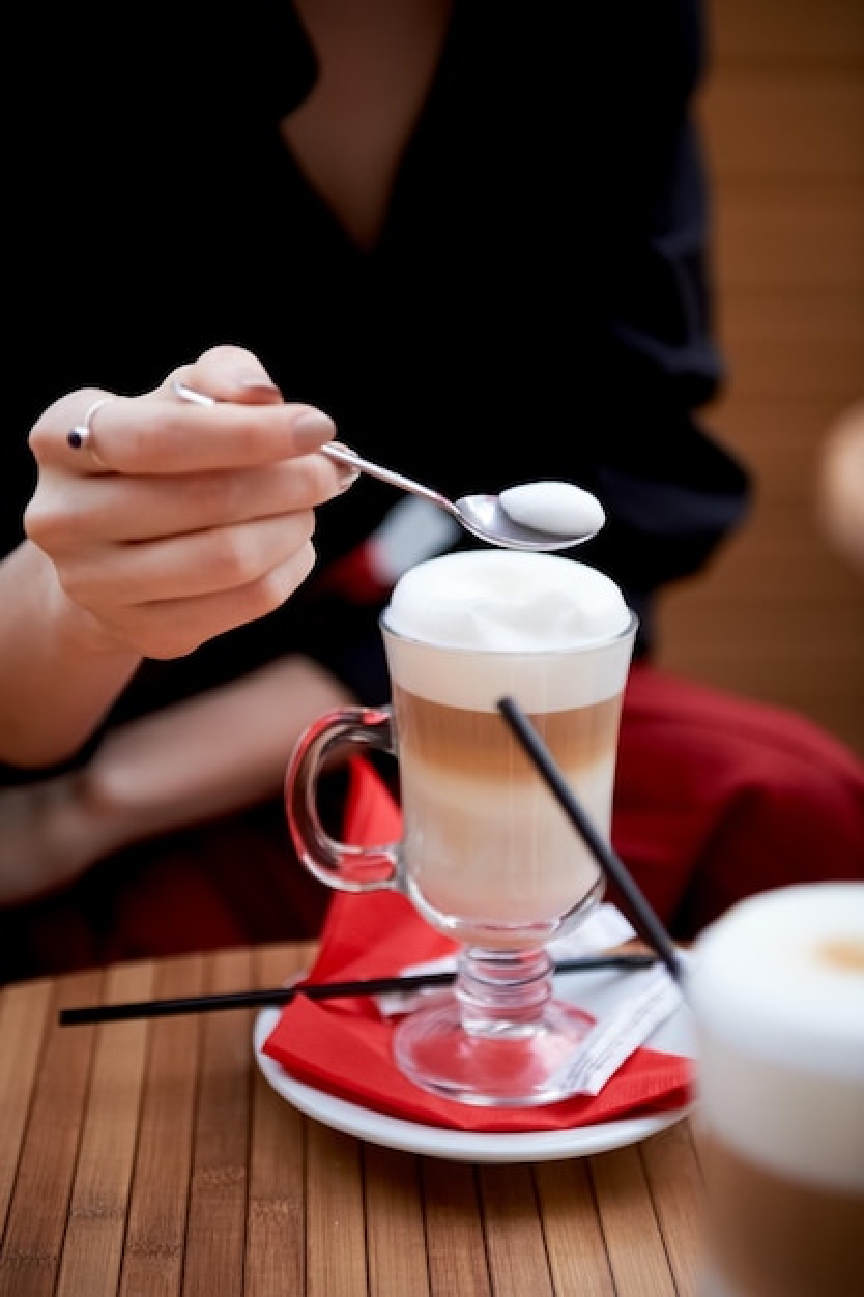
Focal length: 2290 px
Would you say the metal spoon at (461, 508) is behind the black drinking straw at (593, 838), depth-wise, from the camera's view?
yes
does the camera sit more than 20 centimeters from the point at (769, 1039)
yes
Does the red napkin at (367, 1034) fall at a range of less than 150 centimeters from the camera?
yes
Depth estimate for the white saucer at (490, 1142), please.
~66.3 centimeters
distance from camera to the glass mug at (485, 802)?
~68.4 centimeters
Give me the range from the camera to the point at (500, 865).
~68.9 centimeters
